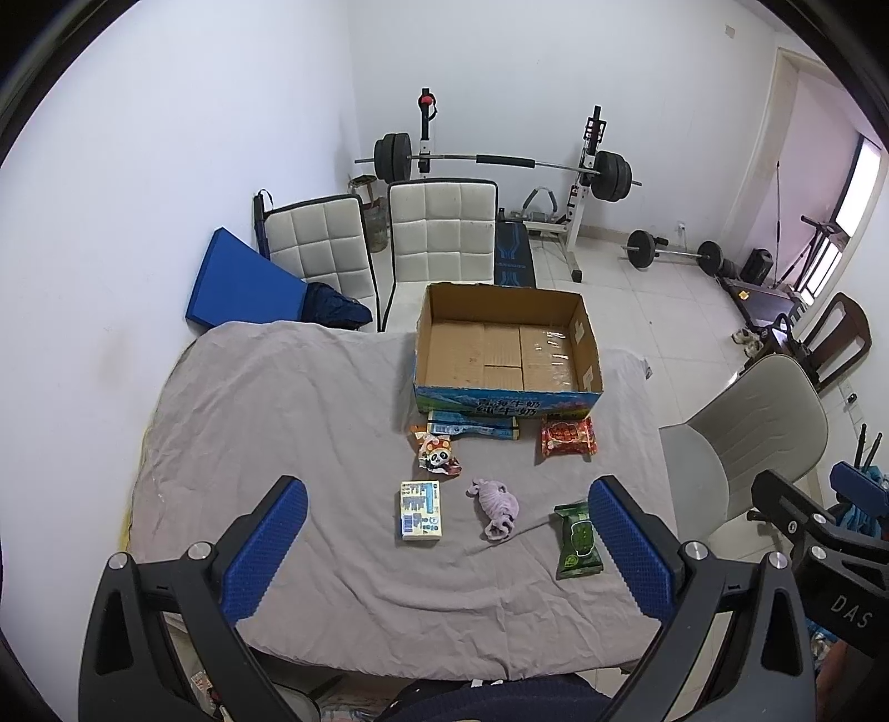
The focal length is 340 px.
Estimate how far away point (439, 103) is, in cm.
155.6
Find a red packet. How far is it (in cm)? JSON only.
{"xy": [566, 436], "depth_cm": 58.4}
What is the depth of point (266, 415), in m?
0.623
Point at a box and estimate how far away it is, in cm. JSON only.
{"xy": [505, 355], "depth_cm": 71.1}
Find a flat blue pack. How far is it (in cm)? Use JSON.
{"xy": [473, 429], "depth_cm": 60.7}
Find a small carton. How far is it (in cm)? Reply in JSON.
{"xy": [421, 510], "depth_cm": 50.0}
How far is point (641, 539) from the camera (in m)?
0.074
